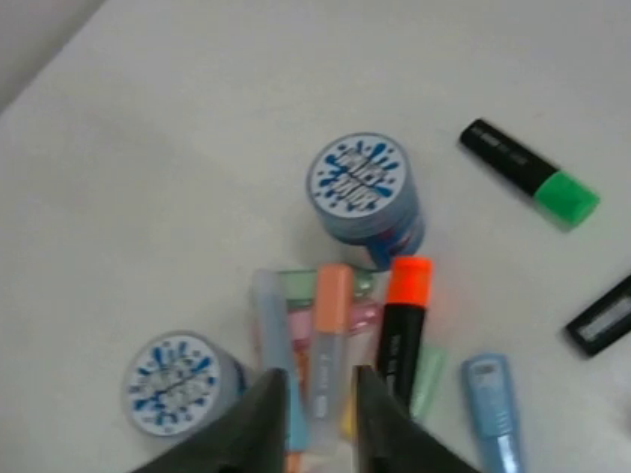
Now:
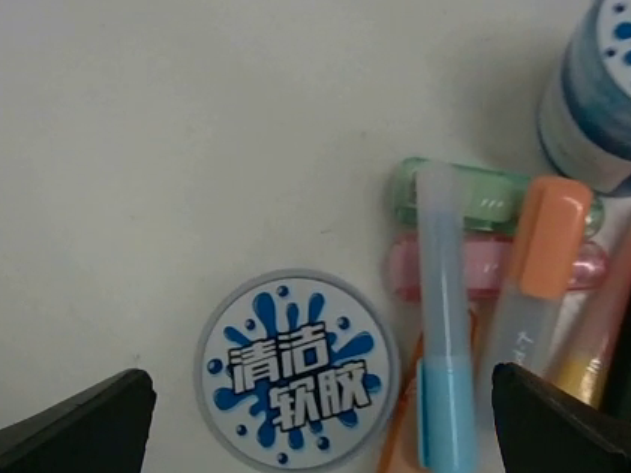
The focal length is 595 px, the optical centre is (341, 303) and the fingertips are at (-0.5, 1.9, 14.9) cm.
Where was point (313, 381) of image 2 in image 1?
[181, 386]
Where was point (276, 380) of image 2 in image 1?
[162, 390]
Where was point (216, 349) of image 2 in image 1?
[132, 380]
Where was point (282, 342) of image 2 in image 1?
[165, 369]
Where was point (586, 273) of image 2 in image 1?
[371, 317]
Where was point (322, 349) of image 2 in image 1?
[186, 369]
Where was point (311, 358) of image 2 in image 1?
[180, 375]
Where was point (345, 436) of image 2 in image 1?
[199, 412]
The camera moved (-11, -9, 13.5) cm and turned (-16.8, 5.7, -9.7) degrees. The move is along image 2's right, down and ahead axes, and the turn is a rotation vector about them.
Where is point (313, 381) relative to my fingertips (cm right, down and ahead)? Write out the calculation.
Match in image 1: (181, 386)
Lens distortion: small
Corrected for the turn = (181, 386) rotated by (16.8, -5.7, 9.7) degrees = (116, 176)
Shift in y = 176 - 381 = -205 px
Pixels from centre = 176 - 303 = -127 px
Depth = (focal length * move down - pixels from centre * move ahead) / shift = (595 * (-9) - (-127) * 13.5) / (-205) = (-5355 - (-1714.5)) / (-205) = -3640.5 / (-205) = 17.8 cm
Right of the camera = (x - centre x) * depth / focal length = (313 - 341) * 17.8 / 595 = -0.8 cm
Down from the camera = (y - centre y) * depth / focal length = (381 - 303) * 17.8 / 595 = 2.3 cm
From the fingertips = (right, down, depth) - fingertips = (-0.8, 2.3, 17.8) - (-0.5, 1.9, 14.9) = (-0.3, 0.4, 2.9) cm
Between the fingers? no
